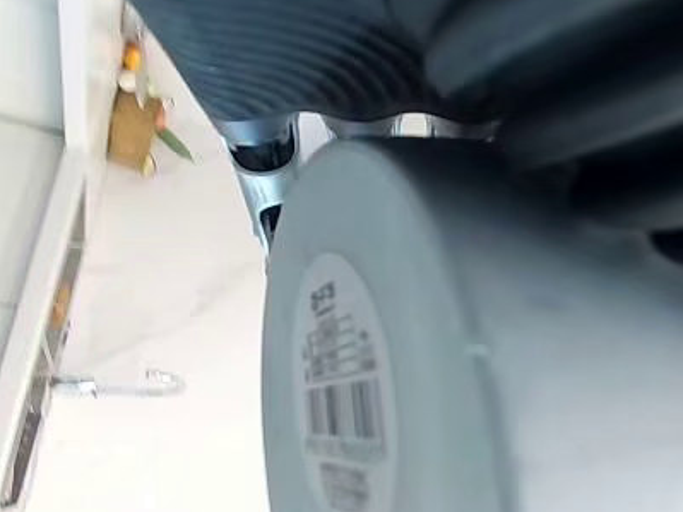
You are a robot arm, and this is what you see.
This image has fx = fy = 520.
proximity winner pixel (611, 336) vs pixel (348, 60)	pixel (611, 336)
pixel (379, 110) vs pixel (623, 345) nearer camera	pixel (623, 345)
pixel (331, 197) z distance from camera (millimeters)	79
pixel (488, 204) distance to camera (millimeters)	60
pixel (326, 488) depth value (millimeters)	87
